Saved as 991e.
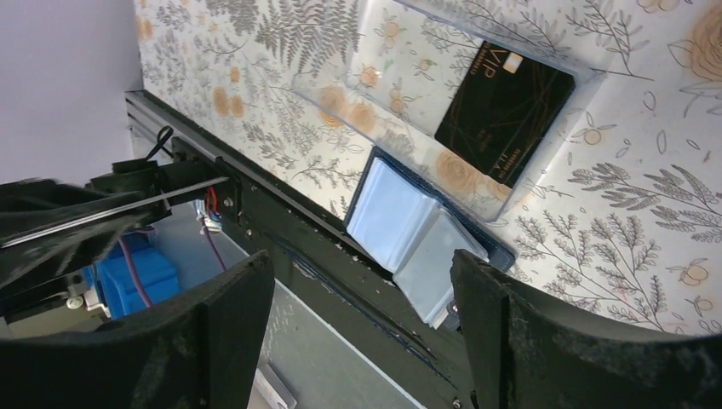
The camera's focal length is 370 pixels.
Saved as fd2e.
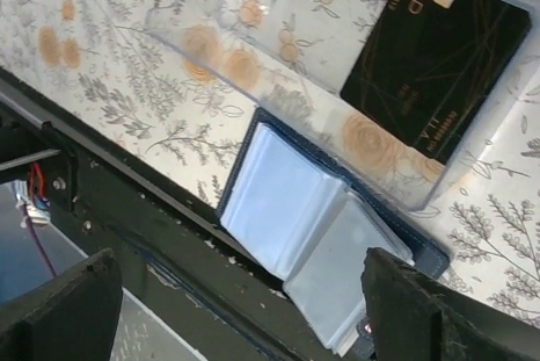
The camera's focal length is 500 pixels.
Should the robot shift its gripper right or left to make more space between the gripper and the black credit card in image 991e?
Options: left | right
left
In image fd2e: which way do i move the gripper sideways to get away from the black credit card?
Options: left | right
left
